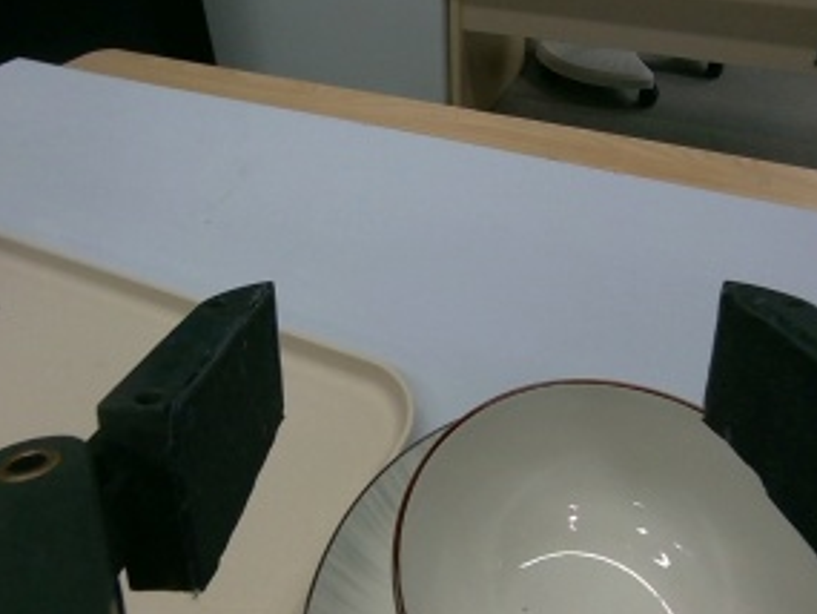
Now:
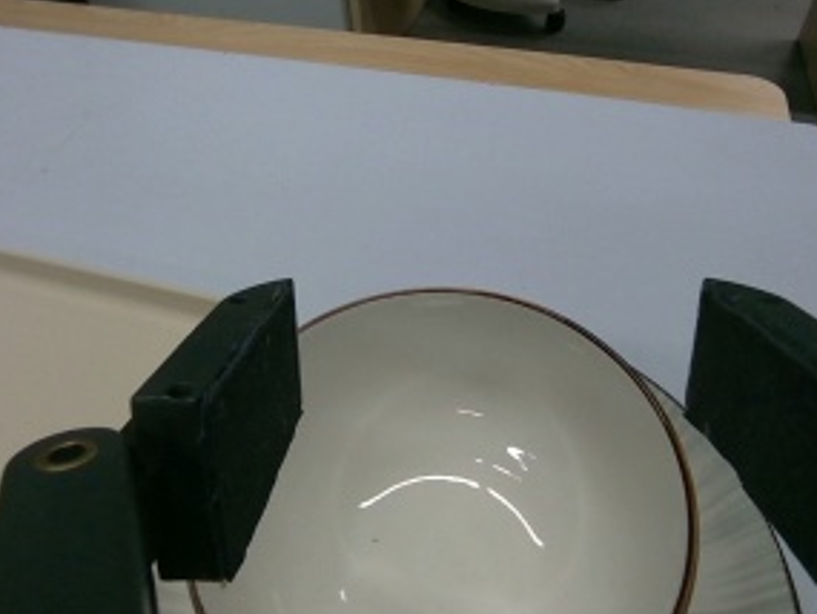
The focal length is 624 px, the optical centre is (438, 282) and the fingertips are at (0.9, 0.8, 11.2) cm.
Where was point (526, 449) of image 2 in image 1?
[670, 537]
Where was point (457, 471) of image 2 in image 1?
[600, 550]
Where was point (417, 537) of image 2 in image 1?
[563, 610]
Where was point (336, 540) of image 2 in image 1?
[488, 604]
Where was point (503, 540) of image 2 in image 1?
out of view
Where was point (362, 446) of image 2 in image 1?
[514, 518]
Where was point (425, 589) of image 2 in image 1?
out of view
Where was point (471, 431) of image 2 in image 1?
[614, 514]
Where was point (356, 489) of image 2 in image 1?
[508, 558]
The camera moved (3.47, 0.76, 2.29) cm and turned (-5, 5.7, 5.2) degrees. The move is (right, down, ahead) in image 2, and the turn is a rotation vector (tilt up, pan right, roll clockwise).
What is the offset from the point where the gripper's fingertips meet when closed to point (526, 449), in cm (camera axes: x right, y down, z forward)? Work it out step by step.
Same point in image 1: (670, 537)
Lens distortion: small
Without the rotation = (670, 537) rotated by (5, -5.7, -5.2) degrees = (614, 451)
Disparity in x = 614 - 526 = 88 px
Pixels from centre = 614 - 438 = 176 px
Depth = (focal length × move right - pixels from centre × move ahead) / disparity = (624 × 3.47 - 176 × 2.29) / 88 = (2165.28 - 403.04) / 88 = 1762.24 / 88 = 20.0 cm
Right of the camera = (x - centre x) × depth / focal length = (526 - 438) × 20.0 / 624 = 2.8 cm
Down from the camera = (y - centre y) × depth / focal length = (449 - 282) × 20.0 / 624 = 5.4 cm
From the fingertips = (right, down, depth) - fingertips = (2.8, 5.4, 20.0) - (0.9, 0.8, 11.2) = (1.9, 4.6, 8.8) cm
Between the fingers? no
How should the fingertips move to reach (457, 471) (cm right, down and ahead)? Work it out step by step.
Same point in image 1: (600, 550)
Lens distortion: small
Without the rotation = (600, 550) rotated by (5, -5.7, -5.2) degrees = (551, 471)
Disparity in x = 551 - 457 = 94 px
Pixels from centre = 551 - 438 = 113 px
Depth = (focal length × move right - pixels from centre × move ahead) / disparity = (624 × 3.47 - 113 × 2.29) / 94 = (2165.28 - 258.77) / 94 = 1906.51 / 94 = 20.3 cm
Right of the camera = (x - centre x) × depth / focal length = (457 - 438) × 20.3 / 624 = 0.6 cm
Down from the camera = (y - centre y) × depth / focal length = (471 - 282) × 20.3 / 624 = 6.1 cm
From the fingertips = (right, down, depth) - fingertips = (0.6, 6.1, 20.3) - (0.9, 0.8, 11.2) = (-0.3, 5.3, 9.1) cm
Between the fingers? no
